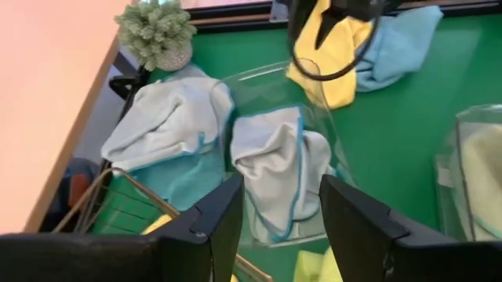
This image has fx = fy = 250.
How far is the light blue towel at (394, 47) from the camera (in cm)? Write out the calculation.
True span ≈ 9.0 cm
Edges: (375, 37), (422, 62)
Apparent span = √((422 - 375)² + (62 - 37)²) = 53 px
Distance = focal length · true span / apparent span = 250 · 9.0 / 53 = 42.5 cm
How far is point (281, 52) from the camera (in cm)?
53.0
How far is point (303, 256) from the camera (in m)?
0.35
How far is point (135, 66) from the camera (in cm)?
60.9
